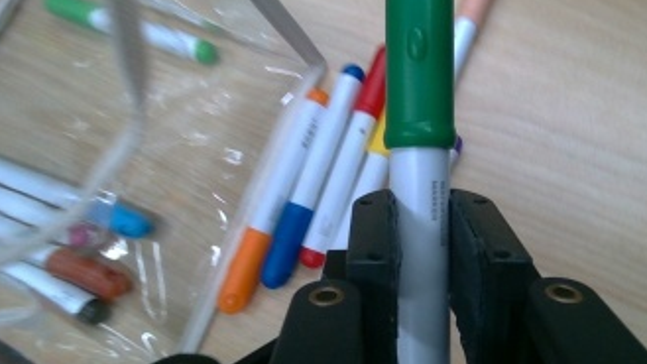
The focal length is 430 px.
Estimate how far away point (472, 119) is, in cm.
24.9
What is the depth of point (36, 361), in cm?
24.6
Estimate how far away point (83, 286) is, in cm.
24.3
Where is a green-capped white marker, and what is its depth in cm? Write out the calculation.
Position in the image: (417, 67)
Edge pixels: (394, 194), (449, 194)
Span in the image = 449 - 394 = 55 px
Actual span: about 1.4 cm
Distance = focal length * actual span / span in the image = 430 * 1.4 / 55 = 10.9 cm
